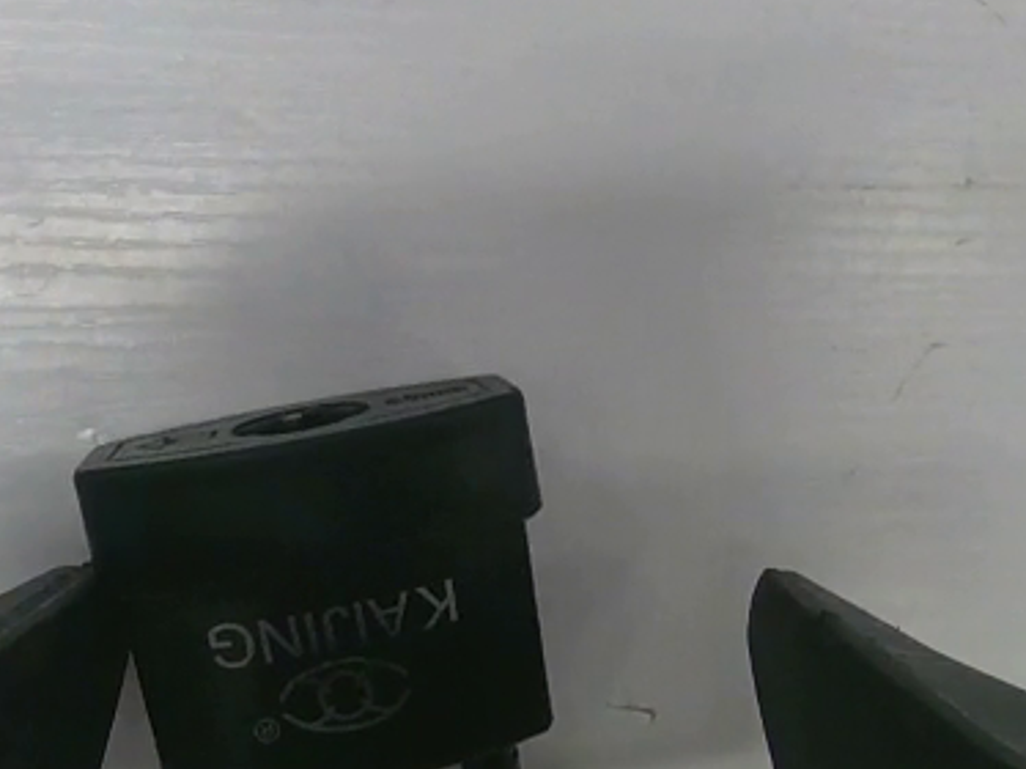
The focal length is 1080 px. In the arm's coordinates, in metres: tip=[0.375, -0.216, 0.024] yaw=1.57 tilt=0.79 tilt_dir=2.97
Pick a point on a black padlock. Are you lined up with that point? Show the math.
Black padlock: at (311, 564)
Where the gripper would land if it went straight down: (434, 583)
Offset right in the picture ≈ -0.017 m
Offset up in the picture ≈ 0.006 m
Picture right, in the arm's axes = (cos(yaw), sin(yaw)) = (cos(1.57), sin(1.57)) = (0.001, 1.000)
Picture up, in the arm's axes = (-sin(yaw), cos(yaw)) = (-1.000, 0.001)
Move = offset right × picture right + offset up × picture up = -0.017 × (0.001, 1.000) + 0.006 × (-1.000, 0.001) = (-0.006, -0.017) m
Goal = tip + move = (0.375, -0.216) + (-0.006, -0.017) = (0.369, -0.233) m
Distance to move = √((-0.006)² + (-0.017)²) = 0.018 m
Lined up (within 0.02 m)? 0.018 < 0.02, so yes
